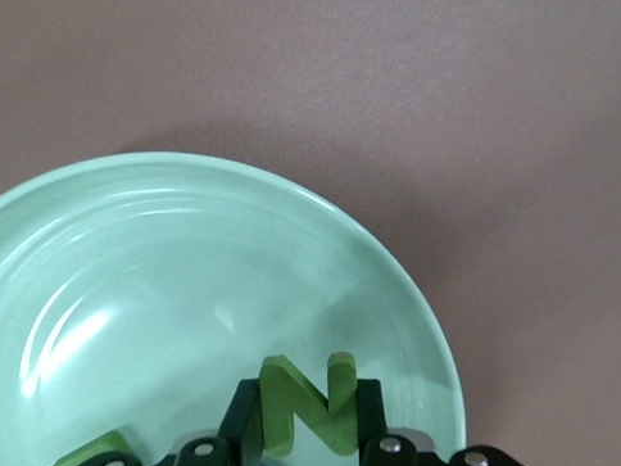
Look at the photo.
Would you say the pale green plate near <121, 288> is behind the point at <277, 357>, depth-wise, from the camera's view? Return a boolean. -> true
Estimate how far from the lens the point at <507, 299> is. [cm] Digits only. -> 18.1
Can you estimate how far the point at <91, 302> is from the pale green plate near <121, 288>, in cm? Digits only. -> 1.2
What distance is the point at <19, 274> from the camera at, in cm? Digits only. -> 18.4
